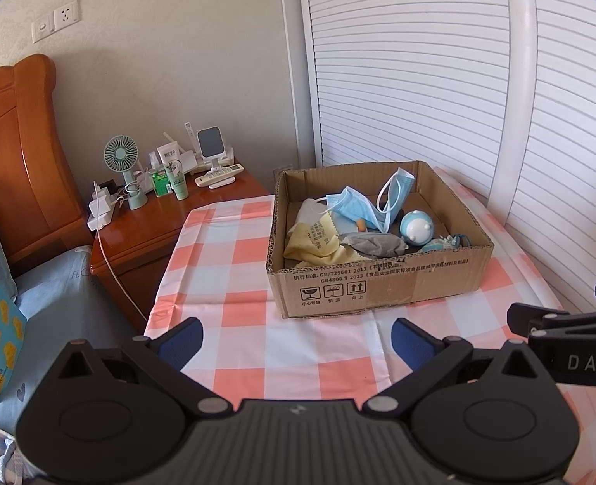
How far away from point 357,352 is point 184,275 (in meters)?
0.264

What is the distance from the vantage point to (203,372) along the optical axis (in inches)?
11.06

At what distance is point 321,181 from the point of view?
1.603ft

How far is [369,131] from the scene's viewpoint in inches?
30.87

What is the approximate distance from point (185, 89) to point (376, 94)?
60.0cm

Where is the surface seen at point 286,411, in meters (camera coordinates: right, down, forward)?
(-0.002, 0.036, 0.055)

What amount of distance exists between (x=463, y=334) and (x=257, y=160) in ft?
3.147

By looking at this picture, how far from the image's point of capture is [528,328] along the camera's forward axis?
0.371 ft

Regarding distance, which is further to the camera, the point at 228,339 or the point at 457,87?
the point at 457,87

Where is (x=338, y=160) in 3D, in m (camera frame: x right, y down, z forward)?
(0.144, -0.295, 1.002)

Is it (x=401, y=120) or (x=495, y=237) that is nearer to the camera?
(x=495, y=237)

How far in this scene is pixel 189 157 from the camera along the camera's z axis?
0.840 metres

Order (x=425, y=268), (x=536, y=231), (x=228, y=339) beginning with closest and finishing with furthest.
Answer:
(x=425, y=268) → (x=228, y=339) → (x=536, y=231)

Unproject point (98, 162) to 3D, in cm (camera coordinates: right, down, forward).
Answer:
(-66.5, -27.2, 77.3)

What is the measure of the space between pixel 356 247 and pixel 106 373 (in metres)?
0.311

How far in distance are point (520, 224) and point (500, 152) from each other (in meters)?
0.134

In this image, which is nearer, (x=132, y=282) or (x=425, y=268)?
(x=425, y=268)

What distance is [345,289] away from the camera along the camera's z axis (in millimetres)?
296

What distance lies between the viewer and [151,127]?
81.4 centimetres

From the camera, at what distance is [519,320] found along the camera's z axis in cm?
12.6

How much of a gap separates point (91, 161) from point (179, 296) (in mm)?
739

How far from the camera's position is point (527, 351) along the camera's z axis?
0.213ft

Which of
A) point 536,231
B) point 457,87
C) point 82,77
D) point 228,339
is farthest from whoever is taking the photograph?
point 82,77
